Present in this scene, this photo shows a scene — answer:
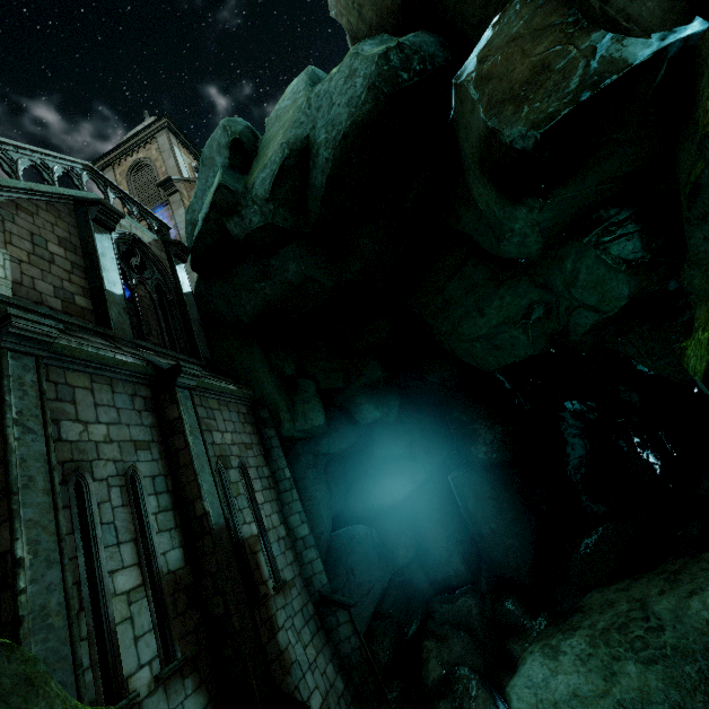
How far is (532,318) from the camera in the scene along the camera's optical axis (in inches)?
373

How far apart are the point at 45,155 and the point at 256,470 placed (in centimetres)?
1009

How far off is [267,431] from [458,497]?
10.9 meters

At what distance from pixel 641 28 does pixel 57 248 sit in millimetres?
11688

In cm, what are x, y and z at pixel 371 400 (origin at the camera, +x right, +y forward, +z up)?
(66, 1340, -173)

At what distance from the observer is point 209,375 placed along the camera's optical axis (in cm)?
1026

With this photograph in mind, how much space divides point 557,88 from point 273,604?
430 inches

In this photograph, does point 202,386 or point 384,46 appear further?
point 202,386

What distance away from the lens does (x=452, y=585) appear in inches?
647

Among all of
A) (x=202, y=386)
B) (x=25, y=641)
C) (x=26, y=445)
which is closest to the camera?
(x=25, y=641)

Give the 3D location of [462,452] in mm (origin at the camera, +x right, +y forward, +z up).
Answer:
(5451, 18205, -4969)

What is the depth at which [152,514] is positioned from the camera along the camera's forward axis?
6280 millimetres

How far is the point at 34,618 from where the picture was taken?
3.72 metres

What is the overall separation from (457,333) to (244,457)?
736 cm

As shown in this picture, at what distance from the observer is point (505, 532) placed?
1634 cm

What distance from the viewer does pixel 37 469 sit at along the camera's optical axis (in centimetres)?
442

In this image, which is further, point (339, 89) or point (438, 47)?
point (339, 89)

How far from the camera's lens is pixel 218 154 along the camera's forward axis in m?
9.94

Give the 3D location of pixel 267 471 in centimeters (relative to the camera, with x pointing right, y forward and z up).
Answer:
(-254, 1051, -343)

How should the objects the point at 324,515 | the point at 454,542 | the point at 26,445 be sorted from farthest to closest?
the point at 454,542
the point at 324,515
the point at 26,445

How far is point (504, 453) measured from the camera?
17330 millimetres

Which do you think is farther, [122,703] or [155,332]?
[155,332]

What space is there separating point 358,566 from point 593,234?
45.3 feet
